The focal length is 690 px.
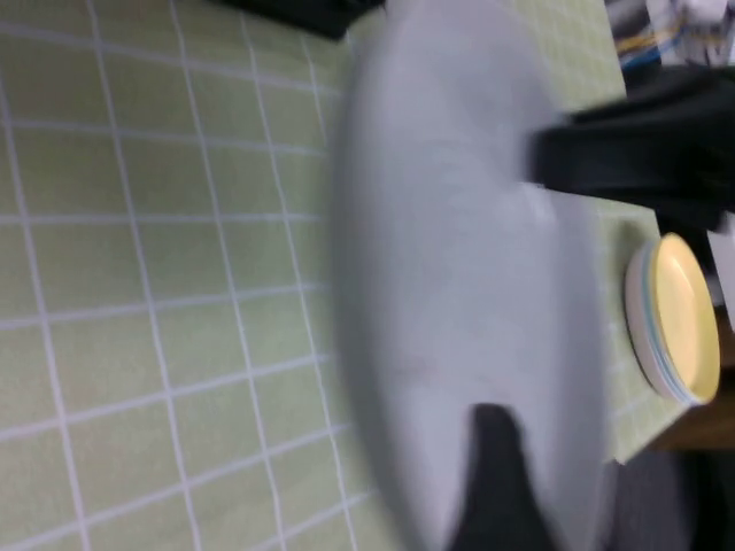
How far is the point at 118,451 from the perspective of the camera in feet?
0.946

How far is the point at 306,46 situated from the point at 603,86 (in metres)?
0.544

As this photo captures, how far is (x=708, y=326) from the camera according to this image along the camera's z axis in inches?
32.86

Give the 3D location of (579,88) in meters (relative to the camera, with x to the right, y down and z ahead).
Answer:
(0.250, -0.228, 0.809)

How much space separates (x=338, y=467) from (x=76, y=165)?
20.2 cm

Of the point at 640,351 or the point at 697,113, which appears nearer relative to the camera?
the point at 697,113

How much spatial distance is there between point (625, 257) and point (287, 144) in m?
0.505

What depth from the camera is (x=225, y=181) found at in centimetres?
37.6

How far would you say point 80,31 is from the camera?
334 millimetres

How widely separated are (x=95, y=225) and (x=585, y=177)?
0.689ft

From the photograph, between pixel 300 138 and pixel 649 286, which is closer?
pixel 300 138

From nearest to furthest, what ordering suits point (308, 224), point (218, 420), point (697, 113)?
point (697, 113) → point (218, 420) → point (308, 224)

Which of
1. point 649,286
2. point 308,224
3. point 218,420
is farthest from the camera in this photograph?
point 649,286

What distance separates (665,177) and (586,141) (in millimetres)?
33

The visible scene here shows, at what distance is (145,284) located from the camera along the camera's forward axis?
320 millimetres

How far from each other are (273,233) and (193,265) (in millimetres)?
61

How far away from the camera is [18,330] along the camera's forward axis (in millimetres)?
272

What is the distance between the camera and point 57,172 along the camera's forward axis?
0.304 meters

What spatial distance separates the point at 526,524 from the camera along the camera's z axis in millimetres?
77

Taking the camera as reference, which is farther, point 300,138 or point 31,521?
point 300,138

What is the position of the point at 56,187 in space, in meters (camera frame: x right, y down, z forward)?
(-0.132, -0.042, 0.301)

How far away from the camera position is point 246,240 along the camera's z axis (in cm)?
37.4

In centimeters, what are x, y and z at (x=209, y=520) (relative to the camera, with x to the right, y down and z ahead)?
(-6.8, 10.5, 31.0)
